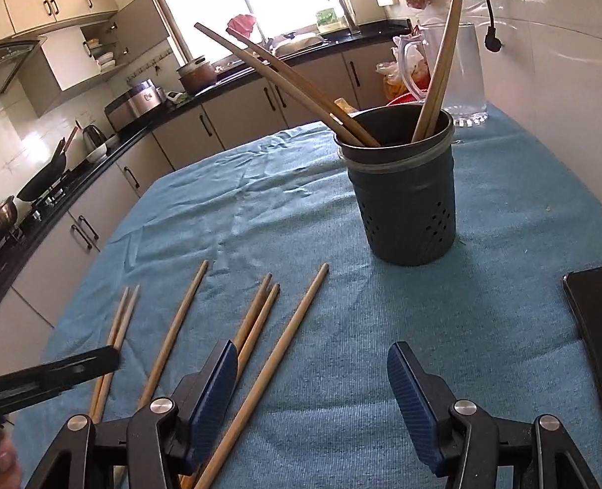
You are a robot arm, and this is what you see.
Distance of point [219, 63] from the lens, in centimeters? 176.0
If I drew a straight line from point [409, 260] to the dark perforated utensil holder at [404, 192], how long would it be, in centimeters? 6.0
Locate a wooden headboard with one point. wooden headboard not visible
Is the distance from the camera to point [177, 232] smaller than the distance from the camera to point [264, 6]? yes
